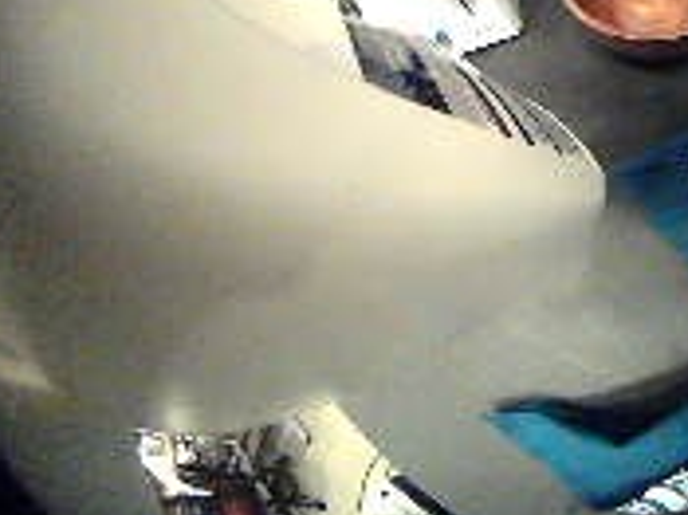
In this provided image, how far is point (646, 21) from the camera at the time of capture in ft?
0.409

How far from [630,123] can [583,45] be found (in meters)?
0.127

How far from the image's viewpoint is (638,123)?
0.171 m

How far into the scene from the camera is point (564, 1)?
8.29 inches

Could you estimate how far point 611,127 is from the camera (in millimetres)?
195

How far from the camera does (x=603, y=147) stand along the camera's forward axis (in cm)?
20.4

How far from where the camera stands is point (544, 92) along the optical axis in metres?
0.250

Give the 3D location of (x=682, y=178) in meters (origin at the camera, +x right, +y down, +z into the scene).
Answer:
(0.274, -0.033, 0.136)

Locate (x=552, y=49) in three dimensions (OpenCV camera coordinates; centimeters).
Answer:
(25.4, -24.3, 23.6)

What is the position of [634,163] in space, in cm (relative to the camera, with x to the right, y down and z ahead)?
(25.4, -5.9, 17.0)

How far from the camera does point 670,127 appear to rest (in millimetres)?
146

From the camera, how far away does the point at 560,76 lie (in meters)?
0.233

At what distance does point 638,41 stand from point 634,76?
8.9 cm

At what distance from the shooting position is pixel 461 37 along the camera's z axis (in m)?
0.306
